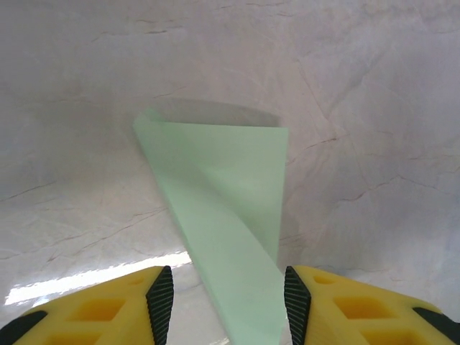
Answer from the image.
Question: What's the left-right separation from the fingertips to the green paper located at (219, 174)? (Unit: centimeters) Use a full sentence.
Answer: The lateral move that lines the hand up with the green paper is 0.4cm left.

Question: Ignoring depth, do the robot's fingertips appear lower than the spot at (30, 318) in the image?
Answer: No.

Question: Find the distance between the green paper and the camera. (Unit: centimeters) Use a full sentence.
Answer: The camera depth at the green paper is 15.3cm.

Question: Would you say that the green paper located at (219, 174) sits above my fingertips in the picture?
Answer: Yes.

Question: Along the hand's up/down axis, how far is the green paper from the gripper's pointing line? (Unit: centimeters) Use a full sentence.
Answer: The up/down move of the end effector in its own frame that lines it up with the green paper is 0.5cm up.

